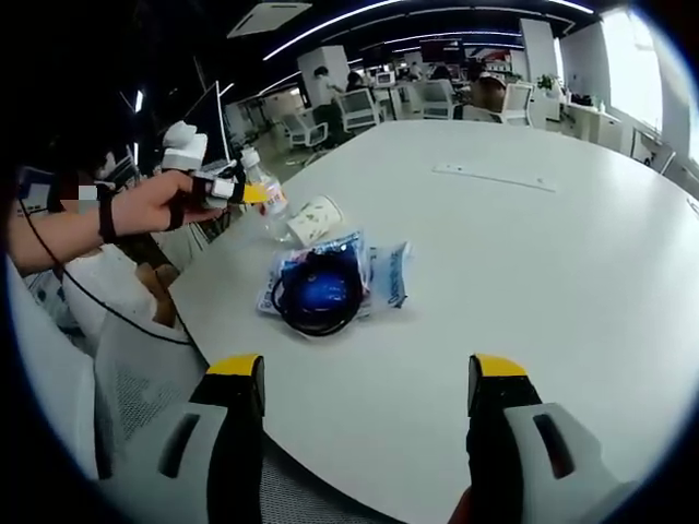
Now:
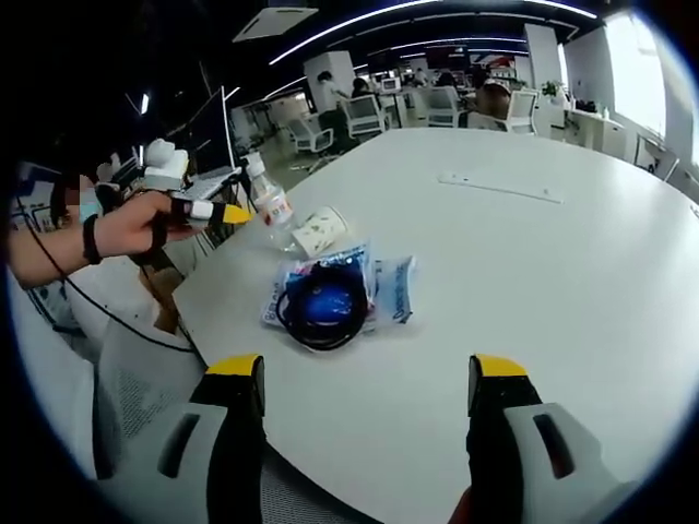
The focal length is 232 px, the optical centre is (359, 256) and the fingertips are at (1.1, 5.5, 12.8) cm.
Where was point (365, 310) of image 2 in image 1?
[361, 295]
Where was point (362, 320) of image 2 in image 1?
[357, 306]
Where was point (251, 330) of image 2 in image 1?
[247, 319]
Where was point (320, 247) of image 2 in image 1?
[315, 235]
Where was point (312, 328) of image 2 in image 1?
[308, 314]
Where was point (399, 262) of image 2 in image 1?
[393, 249]
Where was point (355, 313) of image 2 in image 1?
[350, 299]
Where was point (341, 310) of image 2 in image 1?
[336, 296]
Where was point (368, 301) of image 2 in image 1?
[363, 287]
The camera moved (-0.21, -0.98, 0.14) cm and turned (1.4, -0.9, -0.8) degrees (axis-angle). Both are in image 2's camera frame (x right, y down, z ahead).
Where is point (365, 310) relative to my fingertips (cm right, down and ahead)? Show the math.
Match in image 1: (361, 295)
Lens distortion: small
Corrected for the turn = (361, 295) rotated by (-1.4, 0.9, 0.8) degrees = (364, 301)
Parallax in y = 301 - 310 = -9 px, too small to triangulate
Depth by eye: about 25.8 cm
Right of the camera: about 0.8 cm
Down from the camera: about 6.1 cm
From the fingertips = (right, down, depth) - fingertips = (0.8, 6.1, 25.8) - (1.1, 5.5, 12.8) = (-0.3, 0.6, 13.0) cm
Would closing now pinch that exact spot? no
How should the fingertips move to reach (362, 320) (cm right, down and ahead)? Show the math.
Match in image 1: (357, 306)
Lens distortion: small
Corrected for the turn = (357, 306) rotated by (-1.4, 0.9, 0.8) degrees = (360, 312)
Parallax in y = 312 - 320 = -8 px, too small to triangulate
Depth by eye: about 25.1 cm
Right of the camera: about 0.3 cm
Down from the camera: about 7.2 cm
From the fingertips = (right, down, depth) - fingertips = (0.3, 7.2, 25.1) - (1.1, 5.5, 12.8) = (-0.8, 1.7, 12.3) cm
Would closing now pinch that exact spot? no
